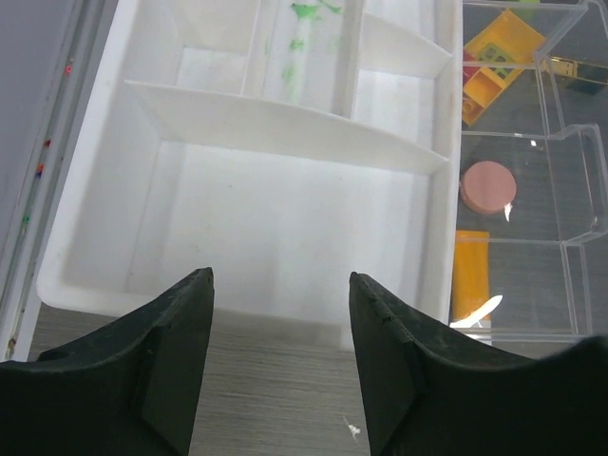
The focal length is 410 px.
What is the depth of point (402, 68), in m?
0.24
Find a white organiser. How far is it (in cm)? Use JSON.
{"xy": [265, 161], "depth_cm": 22.6}
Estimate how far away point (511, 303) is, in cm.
41.3
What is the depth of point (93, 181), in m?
0.17
